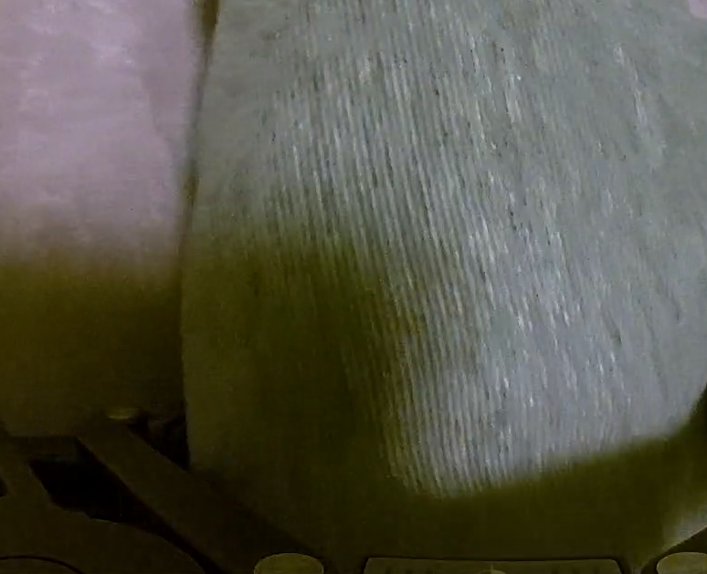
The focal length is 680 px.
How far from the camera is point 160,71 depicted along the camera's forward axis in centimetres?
15.7

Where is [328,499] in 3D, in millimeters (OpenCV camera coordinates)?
(-5, 34, 106)

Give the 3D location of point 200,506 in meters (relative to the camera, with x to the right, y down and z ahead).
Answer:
(-0.019, 0.027, 0.080)

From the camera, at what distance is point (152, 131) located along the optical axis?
0.498 ft

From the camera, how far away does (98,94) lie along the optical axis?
5.85 inches

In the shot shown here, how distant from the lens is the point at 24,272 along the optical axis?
0.431ft

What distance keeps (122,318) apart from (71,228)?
0.87 inches

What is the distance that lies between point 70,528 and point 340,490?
4.6cm

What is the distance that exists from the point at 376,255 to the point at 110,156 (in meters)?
0.070

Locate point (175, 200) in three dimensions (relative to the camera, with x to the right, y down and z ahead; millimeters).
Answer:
(-40, -18, 150)

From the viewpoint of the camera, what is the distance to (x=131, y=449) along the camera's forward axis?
9.3 centimetres

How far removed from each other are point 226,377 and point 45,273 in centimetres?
5.2

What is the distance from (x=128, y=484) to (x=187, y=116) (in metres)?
0.097

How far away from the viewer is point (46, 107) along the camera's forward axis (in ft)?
0.468

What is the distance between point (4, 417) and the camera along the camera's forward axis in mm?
122

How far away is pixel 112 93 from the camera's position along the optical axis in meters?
0.150

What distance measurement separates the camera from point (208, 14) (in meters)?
0.167
